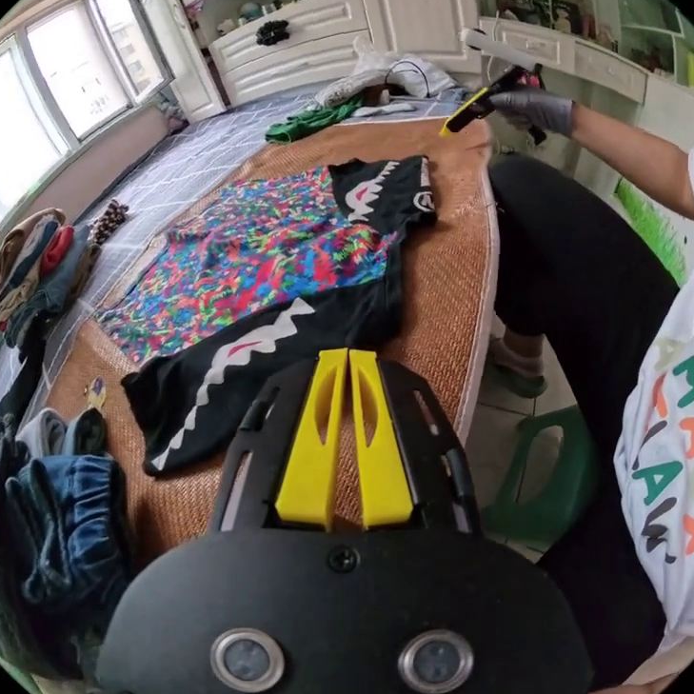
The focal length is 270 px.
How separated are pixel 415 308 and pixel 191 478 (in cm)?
37.5

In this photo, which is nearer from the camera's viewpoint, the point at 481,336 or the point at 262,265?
the point at 481,336

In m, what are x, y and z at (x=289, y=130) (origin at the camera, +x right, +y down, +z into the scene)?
(-0.247, -0.942, 0.934)

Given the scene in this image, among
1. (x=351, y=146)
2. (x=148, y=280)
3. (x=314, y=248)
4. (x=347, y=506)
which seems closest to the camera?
(x=347, y=506)

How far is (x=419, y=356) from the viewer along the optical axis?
0.315 m

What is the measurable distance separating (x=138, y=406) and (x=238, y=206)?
0.620m

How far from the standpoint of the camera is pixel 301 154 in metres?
0.845

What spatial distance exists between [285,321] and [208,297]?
8.11 inches

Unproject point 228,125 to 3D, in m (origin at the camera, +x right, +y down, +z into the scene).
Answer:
(-0.963, -1.811, 1.614)

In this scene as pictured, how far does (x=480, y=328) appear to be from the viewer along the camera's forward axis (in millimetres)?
310

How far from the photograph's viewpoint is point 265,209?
0.631 metres

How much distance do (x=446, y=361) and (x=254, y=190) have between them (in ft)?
2.509

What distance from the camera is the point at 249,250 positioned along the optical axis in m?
0.537

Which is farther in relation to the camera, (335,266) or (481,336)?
(335,266)

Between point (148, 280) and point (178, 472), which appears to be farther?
point (148, 280)

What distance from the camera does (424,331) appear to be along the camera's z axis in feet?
1.089

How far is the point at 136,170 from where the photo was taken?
69.52 inches

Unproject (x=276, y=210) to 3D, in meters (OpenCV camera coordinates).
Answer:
(-0.176, -0.342, 0.612)

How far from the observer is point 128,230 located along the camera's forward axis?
914mm

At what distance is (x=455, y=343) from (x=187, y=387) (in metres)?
0.376

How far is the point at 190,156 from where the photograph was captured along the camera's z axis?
1363 mm

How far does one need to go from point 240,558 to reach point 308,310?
0.361 metres

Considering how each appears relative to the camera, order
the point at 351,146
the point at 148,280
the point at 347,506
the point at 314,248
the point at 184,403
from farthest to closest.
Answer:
the point at 351,146 → the point at 148,280 → the point at 314,248 → the point at 184,403 → the point at 347,506
